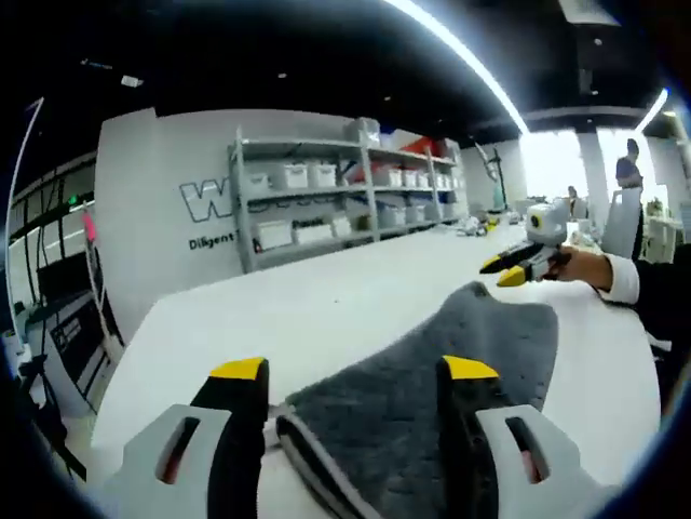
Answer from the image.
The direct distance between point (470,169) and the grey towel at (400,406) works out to 6.42m.
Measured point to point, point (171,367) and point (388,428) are 0.33m apart.
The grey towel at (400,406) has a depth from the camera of 0.15m.
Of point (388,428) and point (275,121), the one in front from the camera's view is point (388,428).
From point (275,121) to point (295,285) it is 2.82m.
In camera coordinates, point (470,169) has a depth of 5.15m.
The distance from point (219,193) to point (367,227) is 2.11m.
